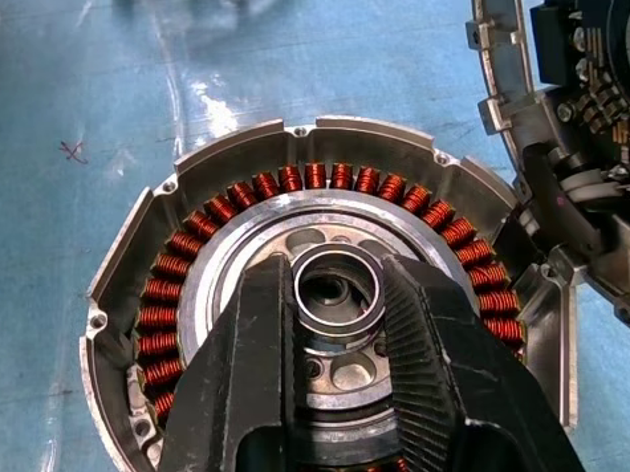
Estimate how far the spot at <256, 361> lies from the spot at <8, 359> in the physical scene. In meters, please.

0.093 m

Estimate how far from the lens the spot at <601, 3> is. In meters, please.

0.082 m

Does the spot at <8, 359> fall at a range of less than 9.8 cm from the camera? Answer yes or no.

No

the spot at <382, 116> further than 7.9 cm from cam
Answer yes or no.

Yes

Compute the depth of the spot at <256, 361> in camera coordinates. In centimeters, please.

6.8 cm

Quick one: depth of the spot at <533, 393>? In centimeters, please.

6.6 cm

